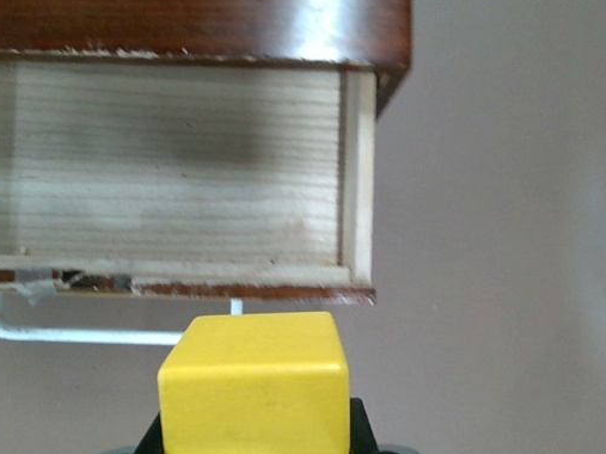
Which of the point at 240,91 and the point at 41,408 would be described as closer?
the point at 240,91

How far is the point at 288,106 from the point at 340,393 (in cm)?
26.3

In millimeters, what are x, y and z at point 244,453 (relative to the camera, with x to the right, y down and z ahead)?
(-15, 59, 117)

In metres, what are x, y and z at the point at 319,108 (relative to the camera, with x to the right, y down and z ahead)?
(0.012, -0.087, 0.346)

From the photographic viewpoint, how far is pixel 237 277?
0.279 meters

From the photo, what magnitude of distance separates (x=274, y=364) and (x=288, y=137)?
0.246 meters

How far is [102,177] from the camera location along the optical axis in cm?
33.0

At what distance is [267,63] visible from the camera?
0.864ft

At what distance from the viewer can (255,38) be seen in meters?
0.256

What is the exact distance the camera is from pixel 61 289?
266 mm

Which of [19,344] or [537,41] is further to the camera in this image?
[537,41]

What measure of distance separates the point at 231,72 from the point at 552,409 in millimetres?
435

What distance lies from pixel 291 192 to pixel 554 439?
1.197 ft

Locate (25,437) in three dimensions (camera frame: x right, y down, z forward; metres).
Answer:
(-0.257, 0.195, 0.410)

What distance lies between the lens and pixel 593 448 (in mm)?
450

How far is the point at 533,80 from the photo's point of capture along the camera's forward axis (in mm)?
493

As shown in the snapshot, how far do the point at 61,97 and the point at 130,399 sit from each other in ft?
0.891

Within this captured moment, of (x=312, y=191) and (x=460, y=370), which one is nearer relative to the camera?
(x=312, y=191)

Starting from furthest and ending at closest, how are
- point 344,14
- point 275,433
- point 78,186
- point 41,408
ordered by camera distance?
1. point 41,408
2. point 78,186
3. point 344,14
4. point 275,433

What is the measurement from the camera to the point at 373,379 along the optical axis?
0.442m

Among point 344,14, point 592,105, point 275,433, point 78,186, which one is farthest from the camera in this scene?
point 592,105

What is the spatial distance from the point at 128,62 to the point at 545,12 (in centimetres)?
45.0

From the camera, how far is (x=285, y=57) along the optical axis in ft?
0.844
